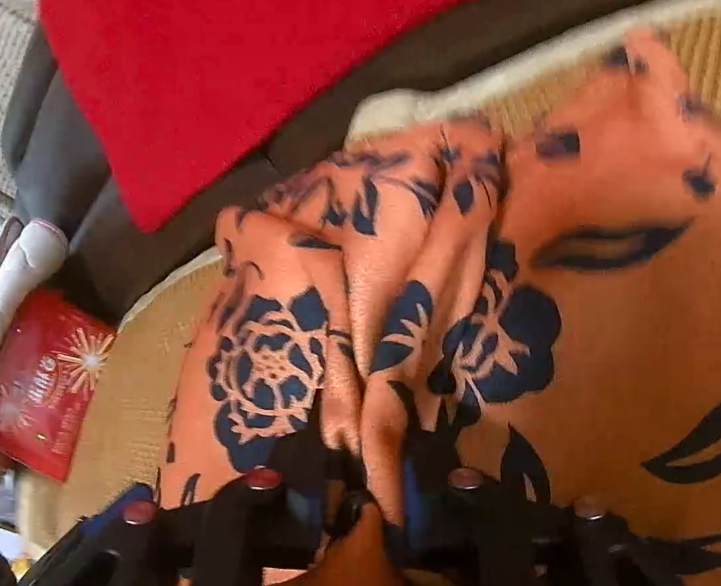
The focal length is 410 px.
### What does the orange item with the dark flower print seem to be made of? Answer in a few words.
Soft woven fabric

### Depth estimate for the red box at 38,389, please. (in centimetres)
48.6

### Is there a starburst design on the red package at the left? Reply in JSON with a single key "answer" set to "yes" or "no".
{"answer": "yes"}

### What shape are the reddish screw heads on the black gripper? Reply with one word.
Round

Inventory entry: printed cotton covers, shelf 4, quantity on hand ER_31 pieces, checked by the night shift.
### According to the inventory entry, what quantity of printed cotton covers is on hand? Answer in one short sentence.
There are ER_31 pieces on hand.

